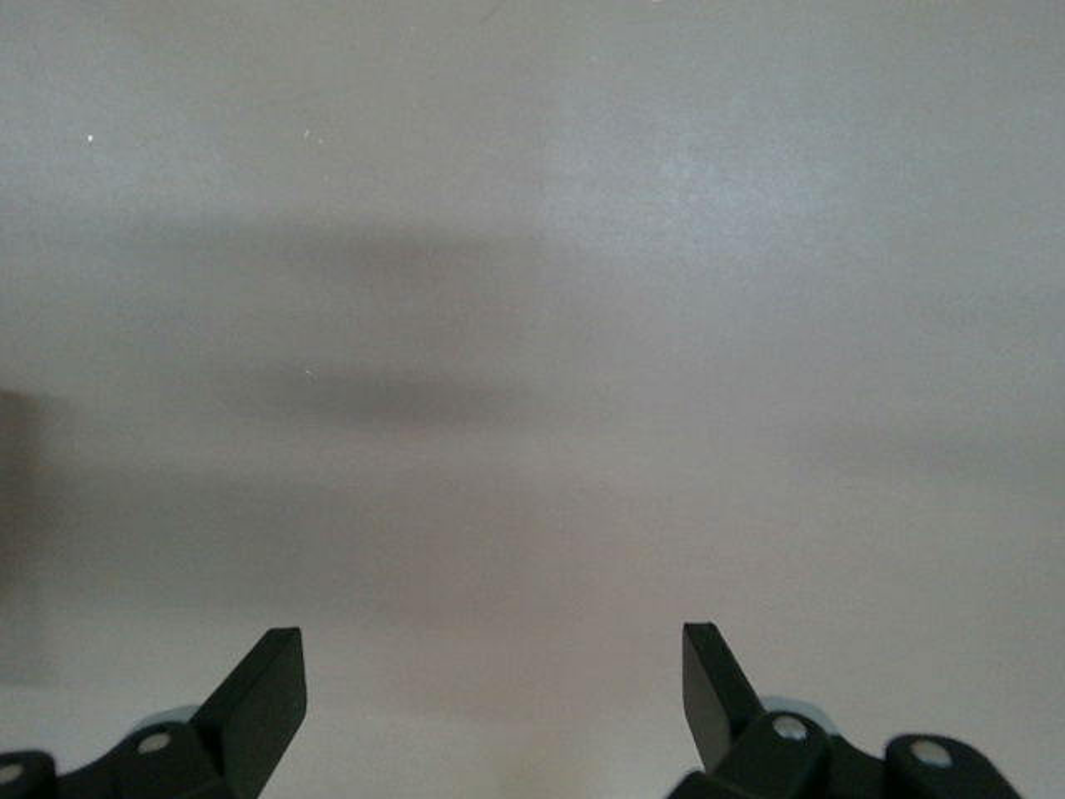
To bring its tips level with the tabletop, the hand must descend 28.9 cm.
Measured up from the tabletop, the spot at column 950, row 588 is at 0.0 cm.
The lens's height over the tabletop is 43.0 cm.
